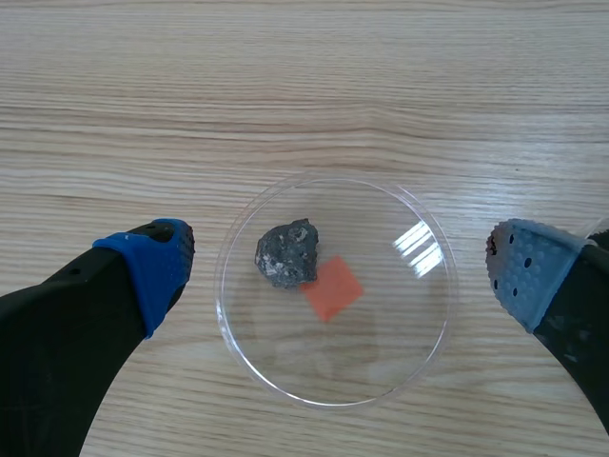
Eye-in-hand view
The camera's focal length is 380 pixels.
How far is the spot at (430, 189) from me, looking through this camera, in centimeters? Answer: That's 16.4 cm.
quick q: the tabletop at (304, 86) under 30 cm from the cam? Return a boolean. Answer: True
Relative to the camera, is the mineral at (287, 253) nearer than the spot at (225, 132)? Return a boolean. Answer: True
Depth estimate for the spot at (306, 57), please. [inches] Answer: Around 7.4 in.
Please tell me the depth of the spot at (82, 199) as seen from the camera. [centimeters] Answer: 17.9 cm from the camera.
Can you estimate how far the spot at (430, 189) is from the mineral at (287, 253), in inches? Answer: They're about 2.7 in apart.
